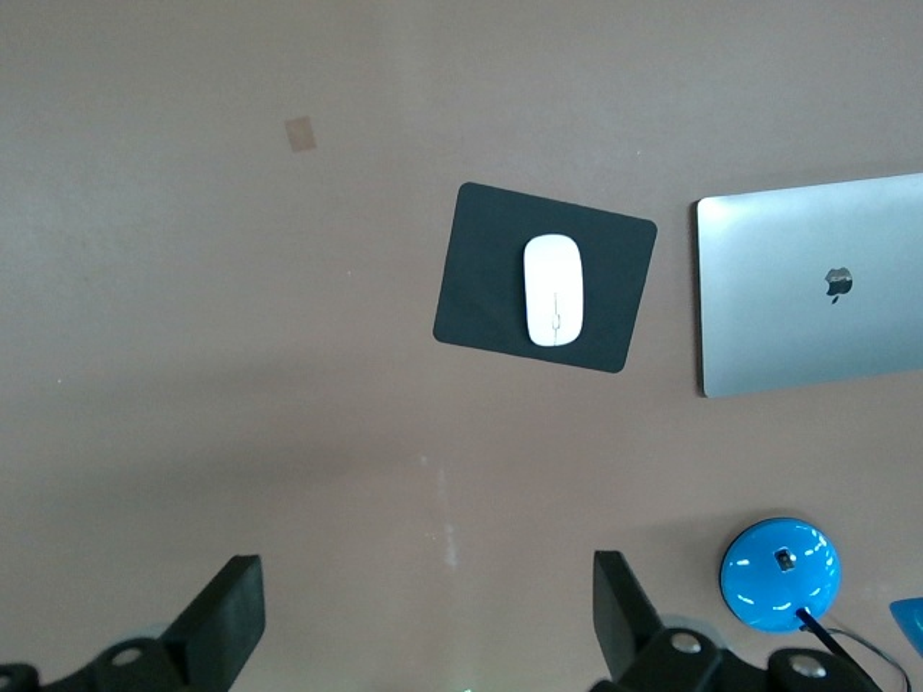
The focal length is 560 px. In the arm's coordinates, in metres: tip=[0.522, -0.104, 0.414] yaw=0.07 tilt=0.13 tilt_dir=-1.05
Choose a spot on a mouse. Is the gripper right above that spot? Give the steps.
Mouse: at (553, 291)
Going straight down, the gripper lands at: (431, 327)
Gap right in the image ≈ 0.124 m
Gap up in the image ≈ 0.034 m
Image right, in the arm's axes = (cos(yaw), sin(yaw)) = (cos(0.07), sin(0.07)) = (0.998, 0.070)
Image up, in the arm's axes = (-sin(yaw), cos(yaw)) = (-0.070, 0.998)
Move = gap right · image right + gap up · image up = 0.124 · (0.998, 0.070) + 0.034 · (-0.070, 0.998) = (0.121, 0.043) m
Goal = tip + move = (0.522, -0.104) + (0.121, 0.043) = (0.643, -0.061) m
Distance to move = √(0.121² + 0.043²) = 0.128 m
Lined up (within 0.02 m)? 0.128 ≥ 0.02, so no
